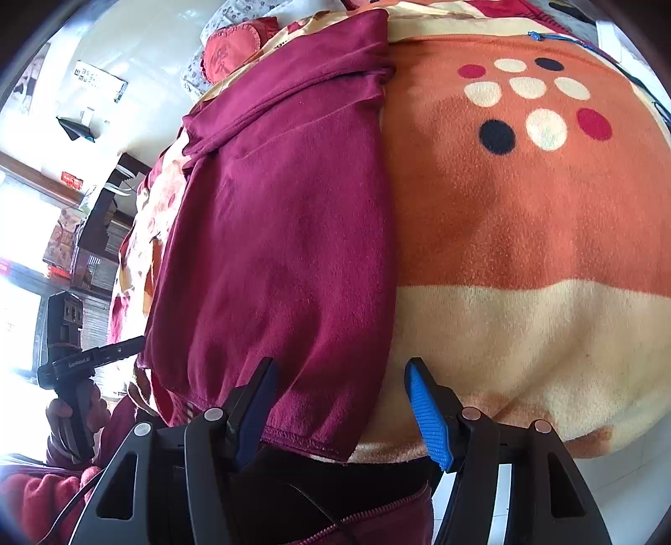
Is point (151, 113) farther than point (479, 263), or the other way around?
point (151, 113)

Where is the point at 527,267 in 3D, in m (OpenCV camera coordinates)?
(0.097, -0.015, 0.106)

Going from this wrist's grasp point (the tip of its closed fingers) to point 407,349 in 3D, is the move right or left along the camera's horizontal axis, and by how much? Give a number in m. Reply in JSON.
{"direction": "right", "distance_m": 0.033}

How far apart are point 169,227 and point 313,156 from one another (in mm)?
324

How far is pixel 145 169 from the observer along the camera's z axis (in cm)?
140.7

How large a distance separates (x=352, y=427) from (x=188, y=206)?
0.929 feet

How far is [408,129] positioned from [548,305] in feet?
0.51

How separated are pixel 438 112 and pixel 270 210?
0.15 meters

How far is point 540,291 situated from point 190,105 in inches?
71.66

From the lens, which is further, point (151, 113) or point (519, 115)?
point (151, 113)

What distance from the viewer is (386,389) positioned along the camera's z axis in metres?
0.12

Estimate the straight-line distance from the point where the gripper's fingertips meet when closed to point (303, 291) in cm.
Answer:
4.7

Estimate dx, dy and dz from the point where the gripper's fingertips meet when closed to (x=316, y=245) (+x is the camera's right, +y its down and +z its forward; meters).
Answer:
(-0.013, -0.067, 0.020)

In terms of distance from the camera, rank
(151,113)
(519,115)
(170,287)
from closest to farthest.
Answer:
(519,115)
(170,287)
(151,113)

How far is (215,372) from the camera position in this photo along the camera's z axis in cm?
15.3

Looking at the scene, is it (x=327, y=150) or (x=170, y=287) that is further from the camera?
(x=170, y=287)

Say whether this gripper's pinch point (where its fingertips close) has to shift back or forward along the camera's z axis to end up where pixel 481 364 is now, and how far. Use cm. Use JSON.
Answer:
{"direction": "back", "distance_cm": 2.4}

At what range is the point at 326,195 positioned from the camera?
0.516 feet

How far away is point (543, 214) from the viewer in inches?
4.16

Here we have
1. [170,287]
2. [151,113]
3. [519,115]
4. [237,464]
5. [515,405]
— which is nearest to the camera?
[237,464]

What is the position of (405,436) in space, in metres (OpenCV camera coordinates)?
(0.034, 0.069, 0.112)

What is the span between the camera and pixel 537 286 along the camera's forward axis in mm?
101

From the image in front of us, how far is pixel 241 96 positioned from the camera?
270mm

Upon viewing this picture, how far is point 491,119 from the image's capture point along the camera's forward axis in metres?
0.13

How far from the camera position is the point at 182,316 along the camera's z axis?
0.20 metres

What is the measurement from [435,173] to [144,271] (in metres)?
0.48

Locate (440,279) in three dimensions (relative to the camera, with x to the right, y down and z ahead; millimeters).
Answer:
(53, -9, 125)
